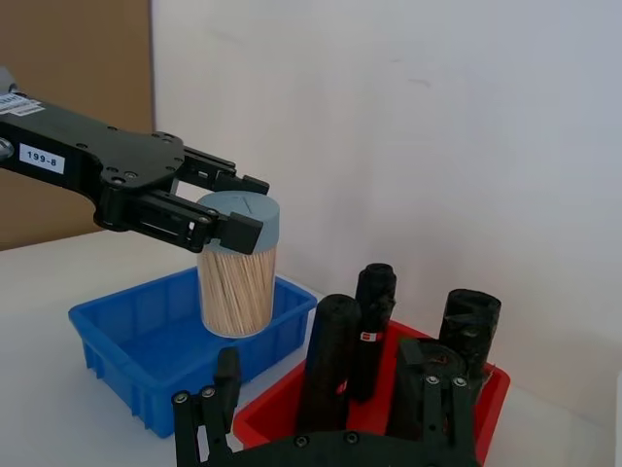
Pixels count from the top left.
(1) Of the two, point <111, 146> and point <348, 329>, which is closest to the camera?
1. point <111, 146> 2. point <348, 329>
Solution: 1
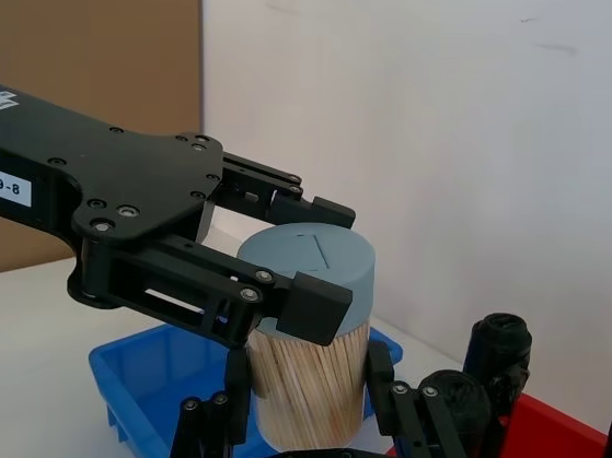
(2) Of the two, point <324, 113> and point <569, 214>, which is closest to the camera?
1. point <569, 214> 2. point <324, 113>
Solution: 1
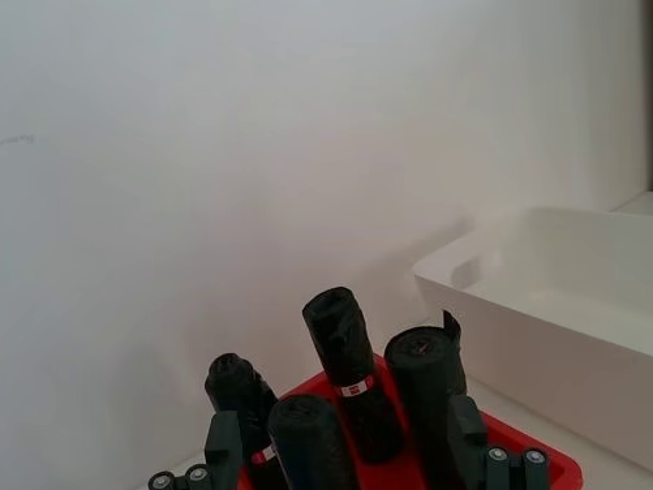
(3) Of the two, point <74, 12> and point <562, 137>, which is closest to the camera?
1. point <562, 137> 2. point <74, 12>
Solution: 2
